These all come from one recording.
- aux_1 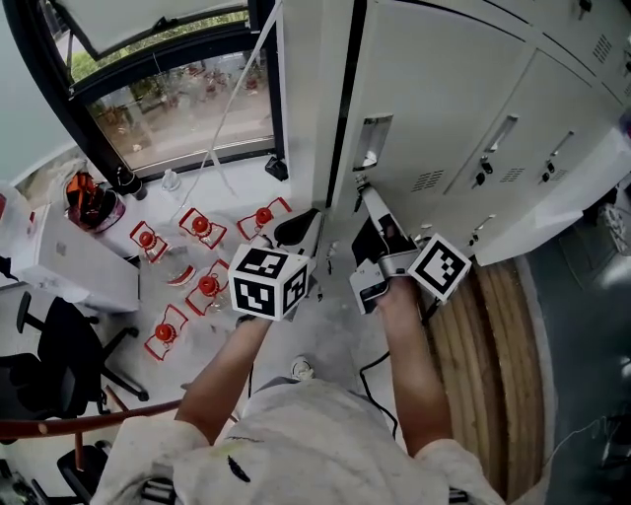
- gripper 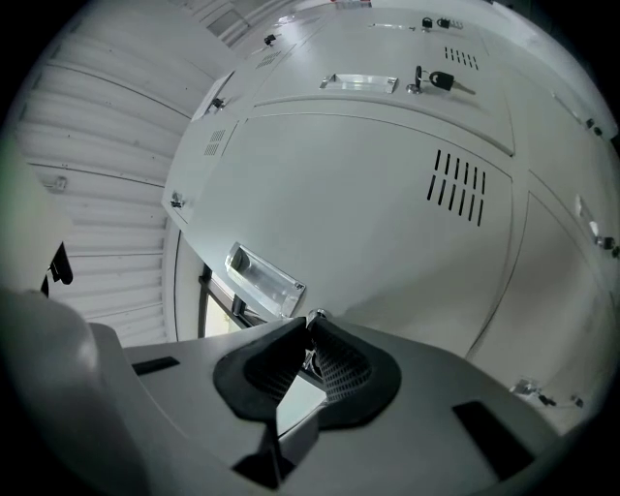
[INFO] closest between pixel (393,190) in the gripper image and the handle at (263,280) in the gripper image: Pixel (393,190) in the gripper image.
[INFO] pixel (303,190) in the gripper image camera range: 16.6cm.
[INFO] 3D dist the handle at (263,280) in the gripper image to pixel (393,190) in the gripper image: 18.9cm.
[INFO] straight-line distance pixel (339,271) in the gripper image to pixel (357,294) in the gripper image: 3.1cm.
